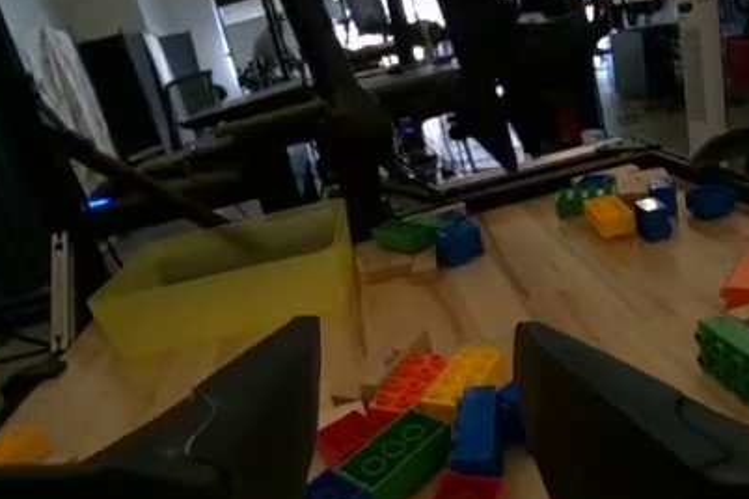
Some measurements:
Planning a pinch grasp: is the green brick @ column 401, row 458 narrower than the 0.02 m finger gap?
a) No b) Yes
Answer: a
For the green brick @ column 401, row 458 and the yellow block @ column 476, row 367, whose distance to the camera is larger?
a) the green brick b) the yellow block
Answer: b
